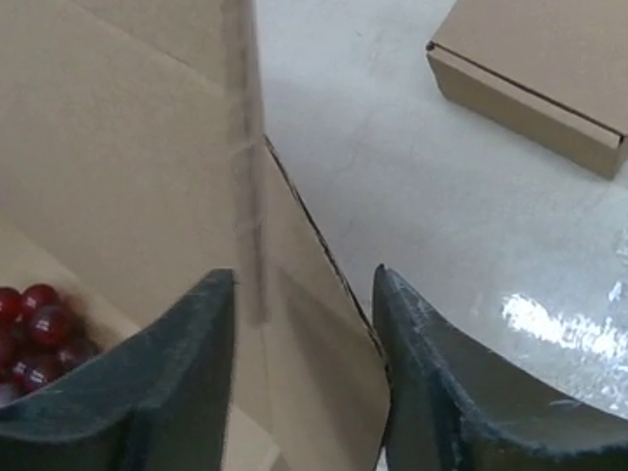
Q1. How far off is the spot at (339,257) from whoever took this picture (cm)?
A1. 34.6 centimeters

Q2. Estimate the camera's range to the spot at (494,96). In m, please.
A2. 0.295 meters

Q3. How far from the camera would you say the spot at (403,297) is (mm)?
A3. 123 millimeters

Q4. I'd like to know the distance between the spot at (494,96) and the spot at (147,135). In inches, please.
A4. 6.9 inches

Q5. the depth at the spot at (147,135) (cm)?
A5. 17.5 centimeters

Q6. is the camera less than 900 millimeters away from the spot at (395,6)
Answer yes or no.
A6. Yes

